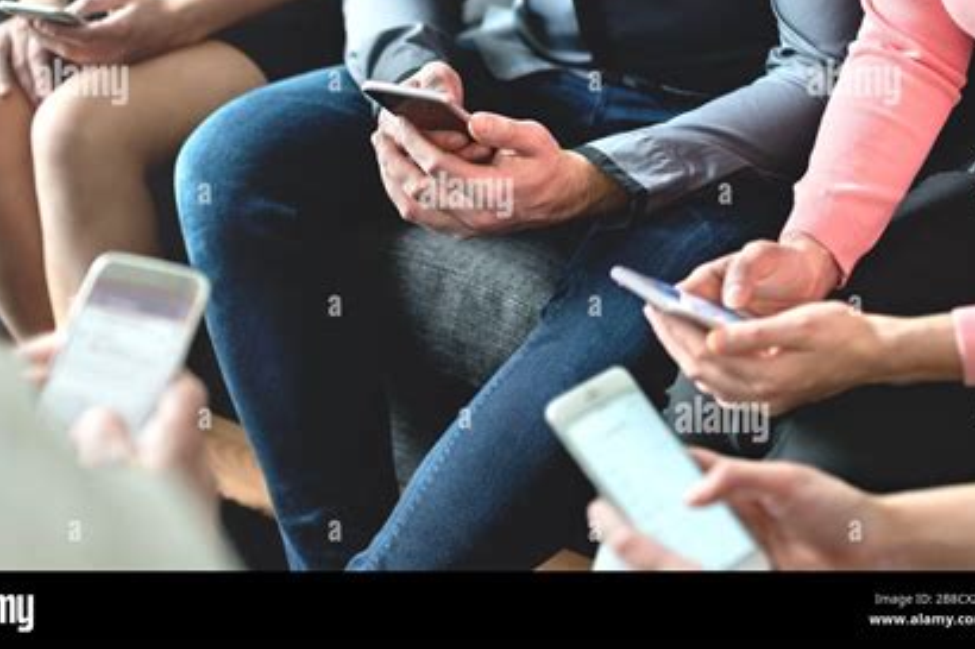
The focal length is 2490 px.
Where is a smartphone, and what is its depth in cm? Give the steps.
Pixel: (648, 471)
Edge pixels: (569, 391), (740, 569)
Apparent size = sqrt((740 - 569)^2 + (569 - 391)^2) = 247 px
True size: about 12.5 cm
Distance from the camera = focal length * true size / apparent size = 2490 * 12.5 / 247 = 126.0 cm
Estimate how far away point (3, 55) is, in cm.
145.8
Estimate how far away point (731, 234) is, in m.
1.38
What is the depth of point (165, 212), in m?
1.44
